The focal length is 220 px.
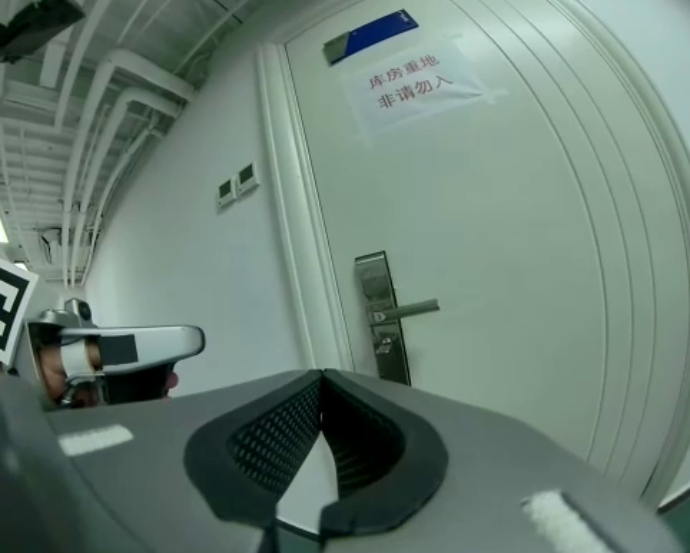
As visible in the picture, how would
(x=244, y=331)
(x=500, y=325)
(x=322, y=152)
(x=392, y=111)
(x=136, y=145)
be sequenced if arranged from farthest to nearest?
(x=136, y=145), (x=244, y=331), (x=322, y=152), (x=392, y=111), (x=500, y=325)

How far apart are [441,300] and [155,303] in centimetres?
136.6

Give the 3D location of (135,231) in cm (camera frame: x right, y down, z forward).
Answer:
(-145.3, -30.1, 108.8)

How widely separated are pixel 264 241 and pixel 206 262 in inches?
12.25

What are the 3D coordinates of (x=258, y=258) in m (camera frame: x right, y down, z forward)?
(-0.253, -0.051, 0.598)

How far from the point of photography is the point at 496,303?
1.225 feet

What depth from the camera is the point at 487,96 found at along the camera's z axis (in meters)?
0.333

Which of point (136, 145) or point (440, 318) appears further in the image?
point (136, 145)

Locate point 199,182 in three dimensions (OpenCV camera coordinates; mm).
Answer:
(-587, -381, 718)

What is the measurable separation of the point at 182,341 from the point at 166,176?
1.234 metres

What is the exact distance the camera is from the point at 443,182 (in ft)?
1.304

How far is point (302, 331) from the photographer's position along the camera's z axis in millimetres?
519

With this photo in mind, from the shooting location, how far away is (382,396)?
80mm

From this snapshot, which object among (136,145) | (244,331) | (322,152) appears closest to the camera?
(322,152)

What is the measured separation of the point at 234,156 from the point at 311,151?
326 mm

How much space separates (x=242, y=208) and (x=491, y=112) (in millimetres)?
704

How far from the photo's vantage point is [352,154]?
47.0 centimetres

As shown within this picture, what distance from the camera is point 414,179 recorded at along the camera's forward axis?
16.56 inches

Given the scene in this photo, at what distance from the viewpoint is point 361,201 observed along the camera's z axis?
47.1 centimetres

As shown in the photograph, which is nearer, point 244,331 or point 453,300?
point 453,300

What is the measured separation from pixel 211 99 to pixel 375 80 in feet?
2.621

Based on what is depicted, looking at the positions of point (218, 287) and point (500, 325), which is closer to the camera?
point (500, 325)

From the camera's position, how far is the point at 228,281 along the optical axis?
25.99 inches
